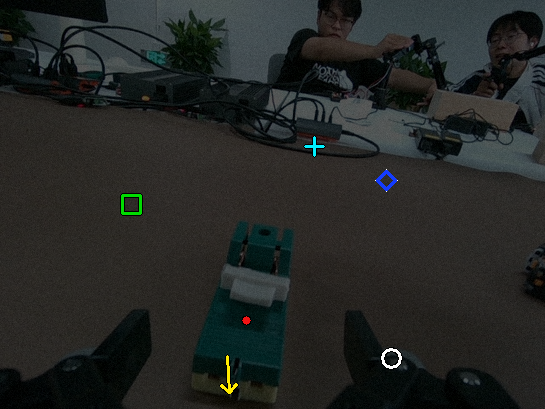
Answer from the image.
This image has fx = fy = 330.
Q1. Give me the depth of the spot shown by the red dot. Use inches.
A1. 7.0

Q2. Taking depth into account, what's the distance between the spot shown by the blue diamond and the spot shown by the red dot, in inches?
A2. 14.8

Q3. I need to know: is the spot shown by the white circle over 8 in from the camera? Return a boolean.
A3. false

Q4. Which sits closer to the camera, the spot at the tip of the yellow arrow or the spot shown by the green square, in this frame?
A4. spot at the tip of the yellow arrow

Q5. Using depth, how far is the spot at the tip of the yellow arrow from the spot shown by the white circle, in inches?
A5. 3.7

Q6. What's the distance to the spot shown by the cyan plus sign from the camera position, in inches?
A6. 23.3

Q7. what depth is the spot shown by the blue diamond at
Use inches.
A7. 19.4

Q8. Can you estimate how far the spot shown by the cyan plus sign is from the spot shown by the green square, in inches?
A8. 14.0

